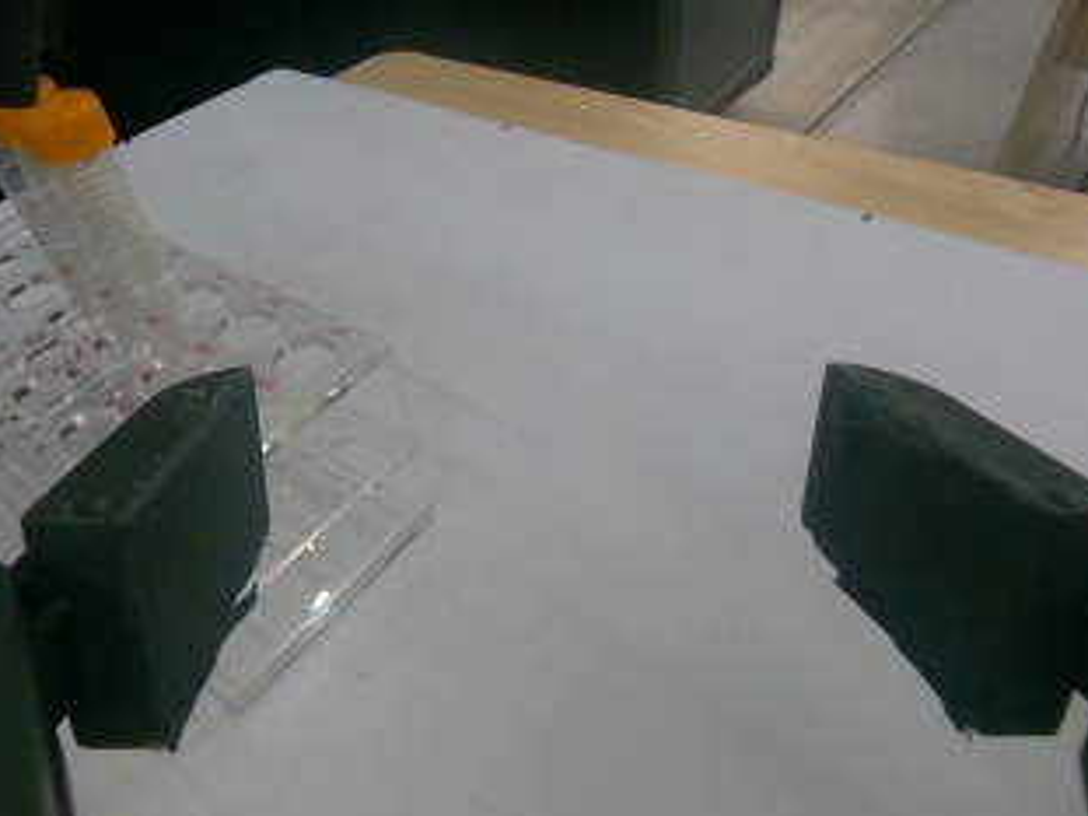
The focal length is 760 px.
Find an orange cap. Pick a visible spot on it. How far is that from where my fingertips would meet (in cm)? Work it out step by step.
Where the fingertips would meet: pixel (542, 478), depth: about 11.2 cm
Orange cap: pixel (68, 131), depth: about 18.6 cm
Forward = object depth - fingertip depth = 18.6 - 11.2 = 7.4 cm
Right of the fingertips: about -11.1 cm
Down from the fingertips: about -8.0 cm
Distance = sqrt(forward^2 + right^2 + down^2) = sqrt(7.4^2 + (-11.1)^2 + (-8.0)^2) = 15.6 cm
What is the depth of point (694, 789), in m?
0.18
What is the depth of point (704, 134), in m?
0.44
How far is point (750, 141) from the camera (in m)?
0.43
